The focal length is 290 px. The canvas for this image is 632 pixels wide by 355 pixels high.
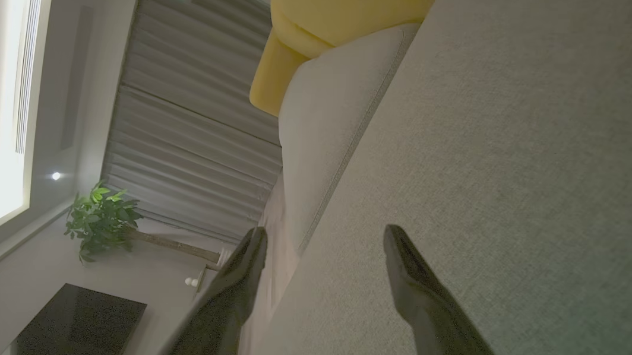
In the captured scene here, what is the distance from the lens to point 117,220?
3249 millimetres

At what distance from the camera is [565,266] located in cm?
11.9

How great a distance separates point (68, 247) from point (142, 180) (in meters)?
1.151

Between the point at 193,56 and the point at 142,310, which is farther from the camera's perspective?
the point at 193,56

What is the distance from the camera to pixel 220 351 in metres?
0.063

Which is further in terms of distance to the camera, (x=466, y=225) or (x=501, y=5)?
(x=501, y=5)

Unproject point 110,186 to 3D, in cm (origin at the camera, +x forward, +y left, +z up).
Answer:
(378.2, 264.0, -12.0)

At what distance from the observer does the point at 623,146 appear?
4.64 inches

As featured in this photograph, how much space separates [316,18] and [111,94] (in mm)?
3256

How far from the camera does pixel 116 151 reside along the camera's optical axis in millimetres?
3673

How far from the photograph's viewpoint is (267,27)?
11.402 ft

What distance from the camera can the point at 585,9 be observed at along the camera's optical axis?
6.36 inches

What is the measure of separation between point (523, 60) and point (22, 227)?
14.111ft

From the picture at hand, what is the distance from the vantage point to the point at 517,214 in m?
0.147

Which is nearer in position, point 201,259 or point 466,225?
point 466,225

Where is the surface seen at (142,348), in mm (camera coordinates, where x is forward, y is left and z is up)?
(2332, 1484, -1449)

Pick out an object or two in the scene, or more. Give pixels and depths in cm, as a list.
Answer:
- black tv (59, 342): 203.3 cm
- plant (98, 218): 309.3 cm

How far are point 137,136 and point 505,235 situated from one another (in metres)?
4.216
